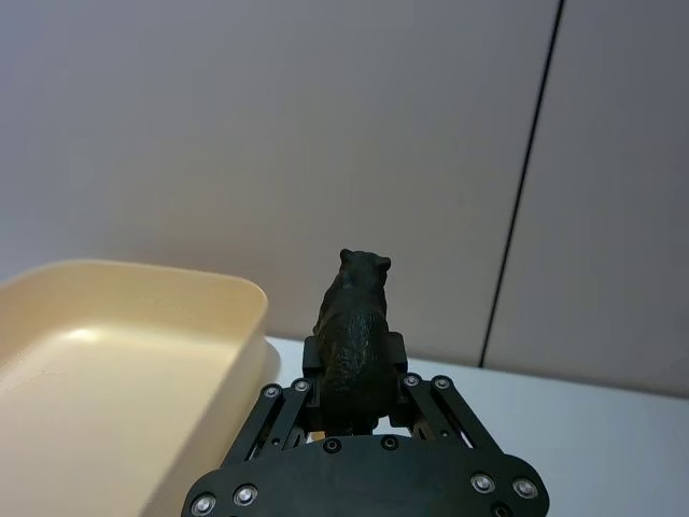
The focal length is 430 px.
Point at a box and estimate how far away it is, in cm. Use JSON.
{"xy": [163, 312], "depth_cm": 43.4}
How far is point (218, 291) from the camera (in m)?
0.415
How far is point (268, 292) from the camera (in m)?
0.443
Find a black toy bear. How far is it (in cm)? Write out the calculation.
Pixel: (354, 317)
Edges: (317, 344), (388, 339)
Size in pixels = √((388 − 317)² + (344 − 339)²) = 71 px
Real size ≈ 2.6 cm
Depth = focal length × real size / size in pixels = 430 × 2.6 / 71 = 15.7 cm
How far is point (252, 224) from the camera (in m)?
0.411
